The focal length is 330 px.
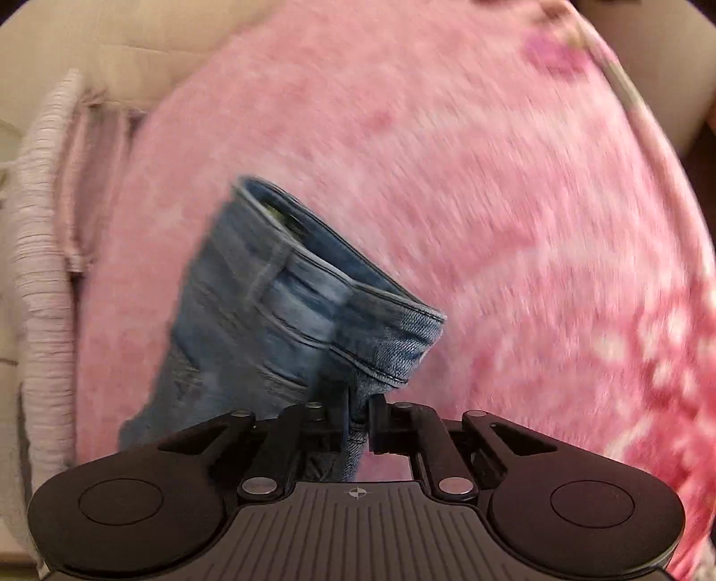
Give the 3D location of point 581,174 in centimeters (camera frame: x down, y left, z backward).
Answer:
(-7.7, -12.4, -14.7)

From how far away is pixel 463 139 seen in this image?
0.193 m

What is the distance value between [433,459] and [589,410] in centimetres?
10.9

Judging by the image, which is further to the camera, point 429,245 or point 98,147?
point 98,147

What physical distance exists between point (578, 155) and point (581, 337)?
10.7cm

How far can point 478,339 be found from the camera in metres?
0.162

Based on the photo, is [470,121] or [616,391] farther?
[470,121]

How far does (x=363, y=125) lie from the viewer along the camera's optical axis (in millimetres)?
245

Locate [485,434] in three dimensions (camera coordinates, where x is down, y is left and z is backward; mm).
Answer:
(32, -32, -78)

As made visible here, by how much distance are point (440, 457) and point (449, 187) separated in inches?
6.63

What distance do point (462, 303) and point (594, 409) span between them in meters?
0.089

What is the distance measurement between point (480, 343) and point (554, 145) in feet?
0.422

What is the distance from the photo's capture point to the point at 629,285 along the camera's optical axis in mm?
127

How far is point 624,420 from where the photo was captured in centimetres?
11.5

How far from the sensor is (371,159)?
0.758 ft

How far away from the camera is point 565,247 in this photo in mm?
147

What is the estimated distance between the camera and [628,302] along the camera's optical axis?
12.6 centimetres

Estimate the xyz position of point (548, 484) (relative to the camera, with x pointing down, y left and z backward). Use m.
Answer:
(0.034, -0.036, -0.051)

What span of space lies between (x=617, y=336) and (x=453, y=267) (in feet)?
0.315

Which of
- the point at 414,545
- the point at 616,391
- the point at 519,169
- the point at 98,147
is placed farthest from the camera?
the point at 98,147

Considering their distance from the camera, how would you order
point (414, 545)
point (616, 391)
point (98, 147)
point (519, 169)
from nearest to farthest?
point (414, 545) → point (616, 391) → point (519, 169) → point (98, 147)

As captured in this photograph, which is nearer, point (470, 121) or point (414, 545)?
point (414, 545)

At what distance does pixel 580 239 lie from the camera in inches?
5.63
